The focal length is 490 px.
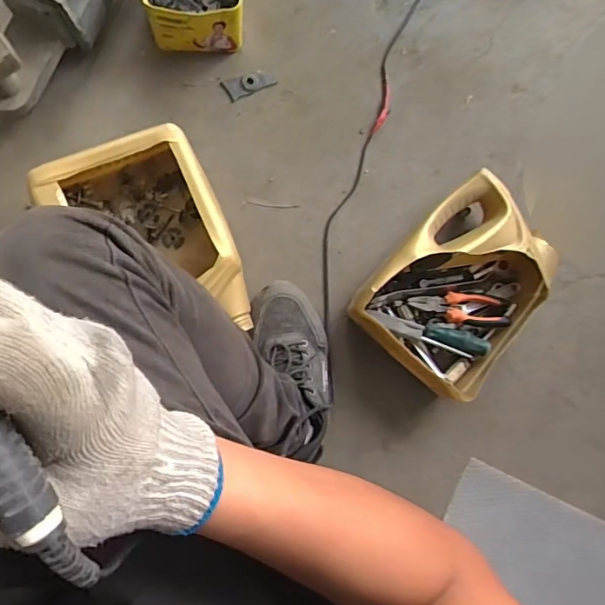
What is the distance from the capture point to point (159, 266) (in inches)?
14.03

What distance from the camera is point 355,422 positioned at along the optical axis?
2.440 feet

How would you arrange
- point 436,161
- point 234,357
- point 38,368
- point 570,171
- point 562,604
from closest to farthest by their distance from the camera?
1. point 38,368
2. point 234,357
3. point 436,161
4. point 562,604
5. point 570,171

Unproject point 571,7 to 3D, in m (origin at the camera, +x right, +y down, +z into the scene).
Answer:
(0.448, -0.492, 0.818)

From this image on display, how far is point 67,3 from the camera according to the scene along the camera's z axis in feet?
1.988

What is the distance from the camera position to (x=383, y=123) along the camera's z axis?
30.05 inches

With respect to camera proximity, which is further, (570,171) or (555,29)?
(570,171)

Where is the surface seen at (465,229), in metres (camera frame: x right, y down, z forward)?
(0.256, -0.115, 0.770)

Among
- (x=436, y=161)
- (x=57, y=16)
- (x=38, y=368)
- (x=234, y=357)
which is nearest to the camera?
(x=38, y=368)

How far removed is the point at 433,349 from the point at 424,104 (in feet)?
1.268

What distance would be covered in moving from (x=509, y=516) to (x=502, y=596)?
1.863 feet

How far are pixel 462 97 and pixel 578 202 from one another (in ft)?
1.418

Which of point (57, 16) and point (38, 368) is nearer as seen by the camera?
point (38, 368)

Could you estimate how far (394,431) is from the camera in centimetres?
75.7

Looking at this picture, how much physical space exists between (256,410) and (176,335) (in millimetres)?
180

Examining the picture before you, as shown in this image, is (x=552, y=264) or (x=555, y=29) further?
(x=555, y=29)

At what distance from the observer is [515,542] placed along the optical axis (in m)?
0.831

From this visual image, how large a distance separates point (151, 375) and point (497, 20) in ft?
2.696

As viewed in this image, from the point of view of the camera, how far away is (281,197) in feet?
2.428

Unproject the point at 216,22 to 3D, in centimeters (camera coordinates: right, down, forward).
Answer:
(-11.8, -38.1, 66.7)

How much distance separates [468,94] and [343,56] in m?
0.208

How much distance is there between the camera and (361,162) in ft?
2.490

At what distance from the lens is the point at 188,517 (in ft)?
0.752
